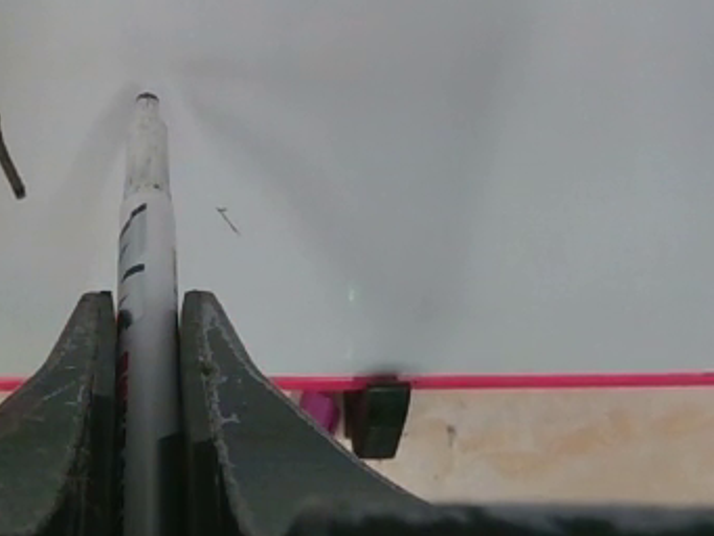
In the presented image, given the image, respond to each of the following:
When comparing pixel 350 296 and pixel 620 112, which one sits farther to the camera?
pixel 350 296

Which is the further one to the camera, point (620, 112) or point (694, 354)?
point (694, 354)

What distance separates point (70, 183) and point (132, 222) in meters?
0.058

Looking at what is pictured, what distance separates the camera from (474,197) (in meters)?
0.229

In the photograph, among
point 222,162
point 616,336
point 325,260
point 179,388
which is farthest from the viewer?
point 616,336

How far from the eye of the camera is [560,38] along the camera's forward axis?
198 mm

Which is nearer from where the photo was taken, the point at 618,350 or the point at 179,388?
the point at 179,388

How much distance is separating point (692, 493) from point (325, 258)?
16.8 centimetres

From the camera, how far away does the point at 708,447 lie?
1.091 ft

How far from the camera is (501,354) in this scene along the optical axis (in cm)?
27.8

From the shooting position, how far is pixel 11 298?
0.747 feet

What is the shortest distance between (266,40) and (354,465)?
0.122m

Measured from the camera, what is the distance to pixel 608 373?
29.4 cm

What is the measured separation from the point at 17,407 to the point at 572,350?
0.708 ft

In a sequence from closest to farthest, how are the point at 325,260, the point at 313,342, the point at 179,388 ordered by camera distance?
the point at 179,388 < the point at 325,260 < the point at 313,342

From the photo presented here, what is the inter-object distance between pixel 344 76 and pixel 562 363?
0.425 feet

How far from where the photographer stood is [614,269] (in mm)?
258

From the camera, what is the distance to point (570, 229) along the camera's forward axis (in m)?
0.243

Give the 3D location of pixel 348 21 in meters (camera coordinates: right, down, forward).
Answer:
(-0.002, -0.050, 0.185)

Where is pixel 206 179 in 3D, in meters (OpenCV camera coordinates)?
(-0.035, -0.021, 0.209)

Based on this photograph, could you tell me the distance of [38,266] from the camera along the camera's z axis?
221 millimetres

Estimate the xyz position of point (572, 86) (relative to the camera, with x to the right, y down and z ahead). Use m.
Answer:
(0.046, -0.040, 0.209)
